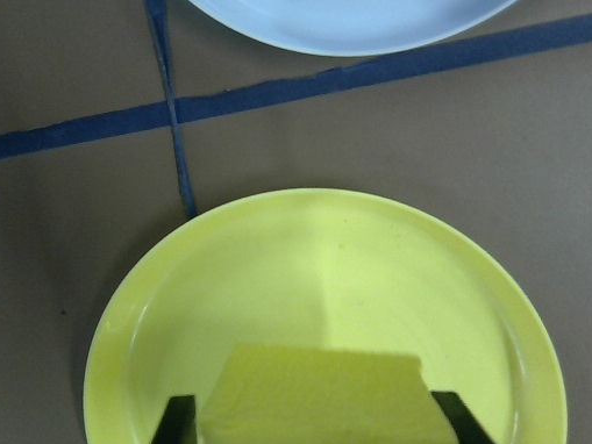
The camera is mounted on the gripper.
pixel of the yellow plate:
(187, 293)
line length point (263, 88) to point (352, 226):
7cm
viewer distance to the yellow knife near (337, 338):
can't see any yellow knife
